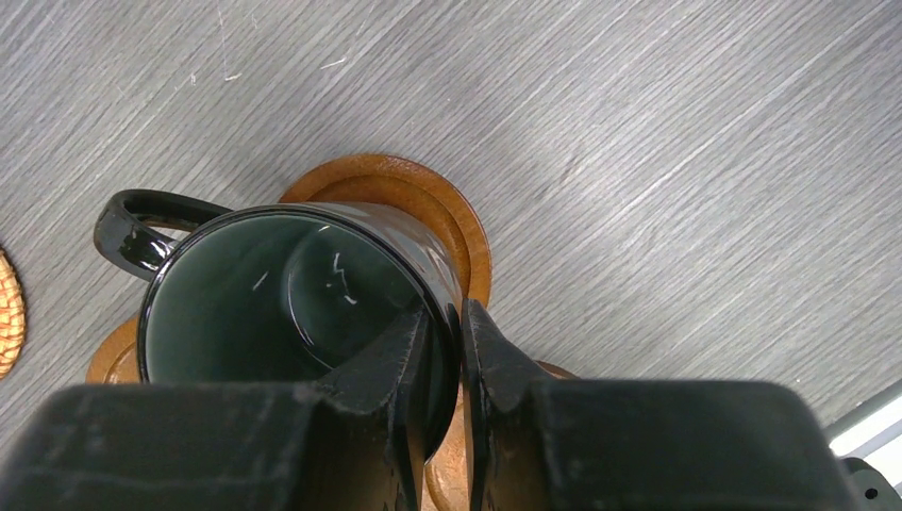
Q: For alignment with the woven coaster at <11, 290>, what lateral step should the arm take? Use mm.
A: Left by 217mm.
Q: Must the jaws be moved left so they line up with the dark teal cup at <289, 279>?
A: Yes.
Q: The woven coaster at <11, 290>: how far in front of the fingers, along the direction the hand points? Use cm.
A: 4.8cm.
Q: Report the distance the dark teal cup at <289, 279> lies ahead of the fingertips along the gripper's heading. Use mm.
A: 29mm.
